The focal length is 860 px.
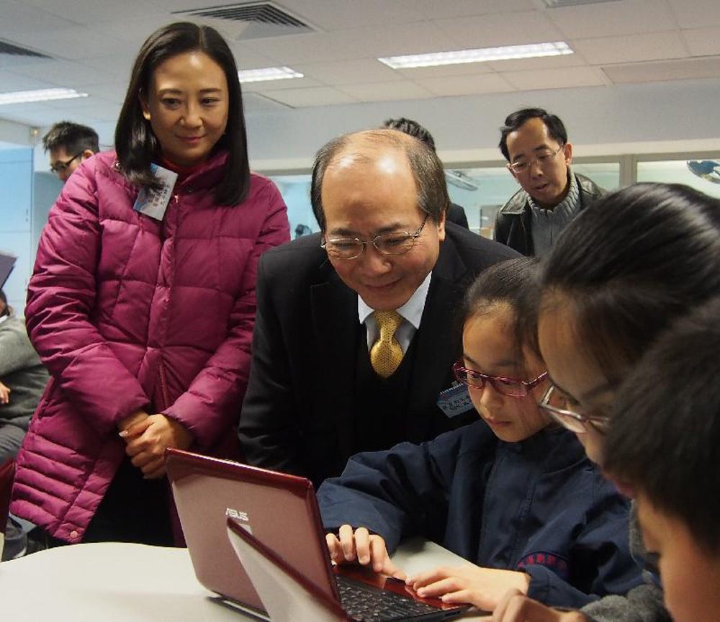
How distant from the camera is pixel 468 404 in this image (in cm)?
150

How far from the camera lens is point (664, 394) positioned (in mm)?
543

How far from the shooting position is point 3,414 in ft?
10.6

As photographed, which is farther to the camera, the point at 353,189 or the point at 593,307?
the point at 353,189

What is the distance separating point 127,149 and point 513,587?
51.3 inches

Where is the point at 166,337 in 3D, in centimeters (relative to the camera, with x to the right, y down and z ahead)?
(-41, 6, 183)

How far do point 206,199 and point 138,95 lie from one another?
28cm

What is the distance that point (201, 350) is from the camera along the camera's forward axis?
1856mm

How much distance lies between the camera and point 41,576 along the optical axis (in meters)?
1.24

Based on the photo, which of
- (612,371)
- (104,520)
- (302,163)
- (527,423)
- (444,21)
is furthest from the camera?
(302,163)

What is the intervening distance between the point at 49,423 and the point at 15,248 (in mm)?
8942

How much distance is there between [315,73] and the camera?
23.5 ft

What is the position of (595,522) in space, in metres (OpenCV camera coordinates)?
(0.33, 0.29, 1.20)

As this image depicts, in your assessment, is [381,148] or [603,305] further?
[381,148]

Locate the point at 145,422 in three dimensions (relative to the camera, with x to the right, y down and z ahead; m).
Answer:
(-0.43, 0.22, 1.75)

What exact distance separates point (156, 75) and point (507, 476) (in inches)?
45.2

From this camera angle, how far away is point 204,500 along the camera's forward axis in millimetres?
1111

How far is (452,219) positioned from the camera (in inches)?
81.9

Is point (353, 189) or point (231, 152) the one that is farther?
point (231, 152)

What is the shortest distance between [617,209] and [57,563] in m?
0.97

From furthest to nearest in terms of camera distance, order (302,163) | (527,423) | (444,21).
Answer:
(302,163) > (444,21) > (527,423)

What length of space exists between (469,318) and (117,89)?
725 centimetres

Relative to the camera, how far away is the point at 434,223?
1.53 m
